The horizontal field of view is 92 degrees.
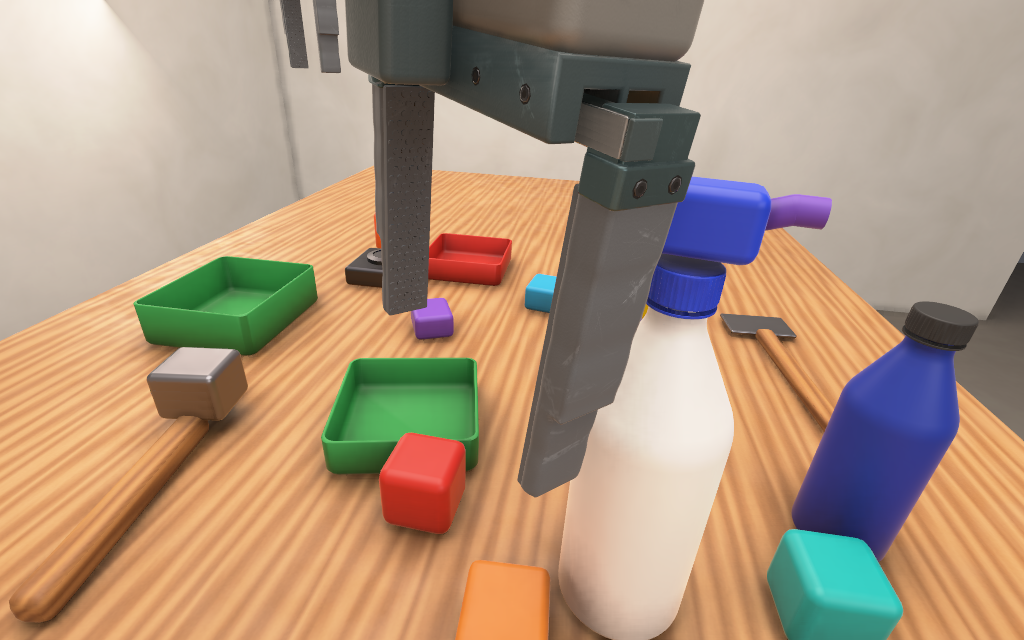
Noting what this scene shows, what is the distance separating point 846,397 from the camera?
0.316m

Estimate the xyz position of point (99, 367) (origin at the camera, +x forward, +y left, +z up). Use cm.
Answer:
(50.5, 41.7, -4.8)

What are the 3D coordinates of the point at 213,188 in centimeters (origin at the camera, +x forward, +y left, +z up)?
(200.7, 120.1, 52.9)

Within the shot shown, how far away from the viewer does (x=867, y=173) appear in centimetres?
218.1

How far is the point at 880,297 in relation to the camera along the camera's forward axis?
2418 millimetres

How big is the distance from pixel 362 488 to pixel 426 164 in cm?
25.5

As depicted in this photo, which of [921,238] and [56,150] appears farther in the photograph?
[921,238]

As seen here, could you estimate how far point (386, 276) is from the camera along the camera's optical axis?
0.889 feet

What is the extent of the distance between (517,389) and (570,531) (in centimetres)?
22.8

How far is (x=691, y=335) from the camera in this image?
8.61 inches

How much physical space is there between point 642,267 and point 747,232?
75 millimetres

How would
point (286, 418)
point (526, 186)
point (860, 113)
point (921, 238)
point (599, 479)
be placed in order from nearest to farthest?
point (599, 479) < point (286, 418) < point (526, 186) < point (860, 113) < point (921, 238)

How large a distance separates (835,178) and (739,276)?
1849 millimetres

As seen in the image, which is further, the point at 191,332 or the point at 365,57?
the point at 191,332

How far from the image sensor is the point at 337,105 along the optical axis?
2377 mm

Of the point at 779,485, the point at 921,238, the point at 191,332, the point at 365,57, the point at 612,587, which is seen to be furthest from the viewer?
the point at 921,238

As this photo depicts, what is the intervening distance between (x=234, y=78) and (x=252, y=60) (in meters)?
0.160

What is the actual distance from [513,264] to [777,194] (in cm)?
196.0

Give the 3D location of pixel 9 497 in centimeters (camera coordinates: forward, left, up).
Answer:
(35.9, 36.1, -12.8)

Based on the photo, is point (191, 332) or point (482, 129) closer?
point (191, 332)

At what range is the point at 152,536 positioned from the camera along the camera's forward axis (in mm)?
336

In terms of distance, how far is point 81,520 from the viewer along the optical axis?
13.56 inches

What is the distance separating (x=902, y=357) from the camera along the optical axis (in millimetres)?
291
